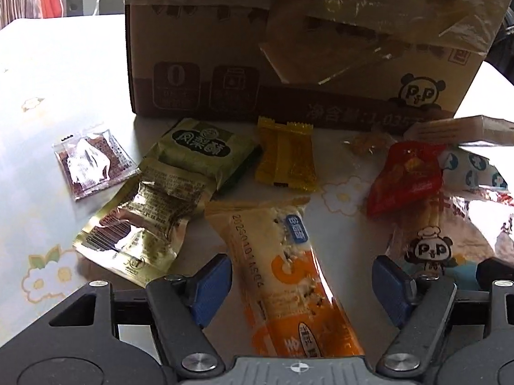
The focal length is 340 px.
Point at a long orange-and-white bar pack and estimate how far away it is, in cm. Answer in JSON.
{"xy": [288, 284], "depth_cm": 13.9}
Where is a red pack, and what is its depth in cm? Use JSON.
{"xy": [402, 178], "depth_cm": 22.9}
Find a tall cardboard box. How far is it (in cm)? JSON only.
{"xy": [307, 9], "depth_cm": 20.9}
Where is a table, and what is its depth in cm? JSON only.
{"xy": [9, 169], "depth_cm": 18.6}
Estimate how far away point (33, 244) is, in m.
0.157
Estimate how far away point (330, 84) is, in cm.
26.0
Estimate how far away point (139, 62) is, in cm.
22.0
